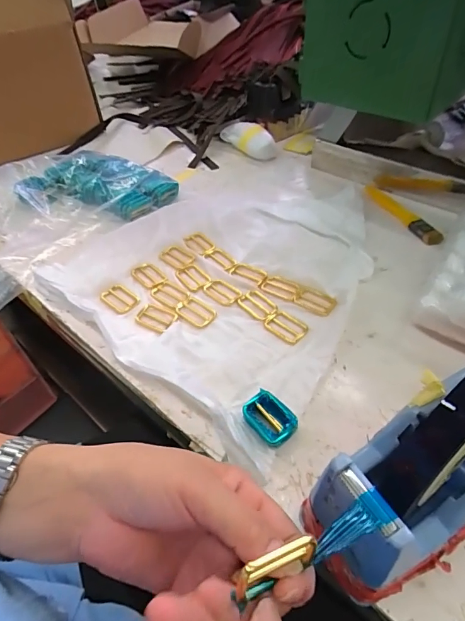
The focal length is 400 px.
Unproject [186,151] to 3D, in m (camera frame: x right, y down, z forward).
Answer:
(-0.086, -0.298, 0.745)

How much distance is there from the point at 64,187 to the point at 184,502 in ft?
1.85

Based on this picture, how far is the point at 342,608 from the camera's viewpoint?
30.4 cm

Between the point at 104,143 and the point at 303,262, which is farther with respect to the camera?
the point at 104,143

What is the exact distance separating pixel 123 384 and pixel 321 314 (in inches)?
8.78

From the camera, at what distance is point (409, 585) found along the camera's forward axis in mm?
268

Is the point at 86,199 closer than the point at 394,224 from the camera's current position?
No

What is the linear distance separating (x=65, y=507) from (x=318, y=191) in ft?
1.76

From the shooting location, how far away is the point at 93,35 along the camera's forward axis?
3.935 feet

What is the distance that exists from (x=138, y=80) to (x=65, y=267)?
2.631ft

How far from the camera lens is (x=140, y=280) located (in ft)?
1.62

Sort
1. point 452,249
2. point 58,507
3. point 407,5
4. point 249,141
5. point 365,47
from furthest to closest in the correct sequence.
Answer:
point 249,141 → point 452,249 → point 365,47 → point 407,5 → point 58,507

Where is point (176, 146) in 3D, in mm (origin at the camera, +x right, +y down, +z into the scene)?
(-106, -309, 752)

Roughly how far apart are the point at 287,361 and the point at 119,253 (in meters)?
0.25

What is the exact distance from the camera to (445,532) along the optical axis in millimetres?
244

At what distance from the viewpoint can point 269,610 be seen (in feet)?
0.63

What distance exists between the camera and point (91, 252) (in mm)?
492

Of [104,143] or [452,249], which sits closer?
[452,249]

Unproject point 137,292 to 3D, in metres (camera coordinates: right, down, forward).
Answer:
(-0.116, -0.022, 0.481)

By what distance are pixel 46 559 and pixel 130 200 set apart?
1.541 ft

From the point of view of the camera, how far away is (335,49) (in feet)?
1.33

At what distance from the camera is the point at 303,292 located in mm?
462

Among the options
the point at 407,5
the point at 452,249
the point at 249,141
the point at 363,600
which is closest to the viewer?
the point at 363,600
